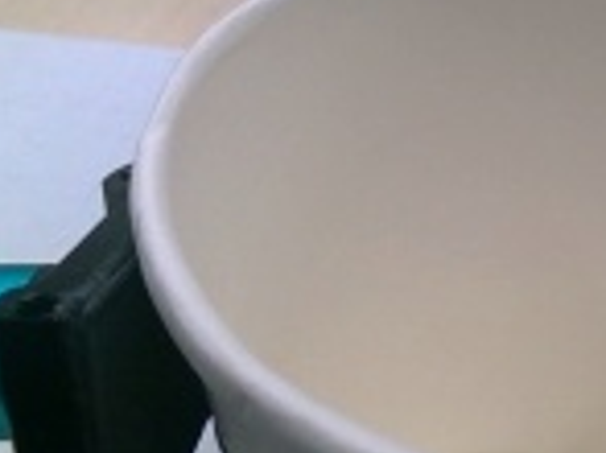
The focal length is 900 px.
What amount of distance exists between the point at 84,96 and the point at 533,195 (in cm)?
38.0

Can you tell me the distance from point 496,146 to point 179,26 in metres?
0.436

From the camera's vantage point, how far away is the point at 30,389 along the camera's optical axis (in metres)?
0.076

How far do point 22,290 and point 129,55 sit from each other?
43.0 cm

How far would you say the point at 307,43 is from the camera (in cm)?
9.5

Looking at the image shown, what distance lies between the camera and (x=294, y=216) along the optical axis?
0.318 ft

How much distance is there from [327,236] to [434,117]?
0.020 m

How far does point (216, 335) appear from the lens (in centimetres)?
6.5

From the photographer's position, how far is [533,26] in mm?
105

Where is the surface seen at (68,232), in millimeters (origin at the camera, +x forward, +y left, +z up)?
(383, 92, -2)

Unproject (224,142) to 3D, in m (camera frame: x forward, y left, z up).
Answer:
(0.089, 0.007, 0.008)

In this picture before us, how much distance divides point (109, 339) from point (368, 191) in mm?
36

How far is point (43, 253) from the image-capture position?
37.3 centimetres

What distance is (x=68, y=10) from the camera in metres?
0.546

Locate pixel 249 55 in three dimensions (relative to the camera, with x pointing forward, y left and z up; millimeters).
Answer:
(91, 5, 17)

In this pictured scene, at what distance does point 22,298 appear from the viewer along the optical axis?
7.6cm

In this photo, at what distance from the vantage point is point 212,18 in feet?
1.741
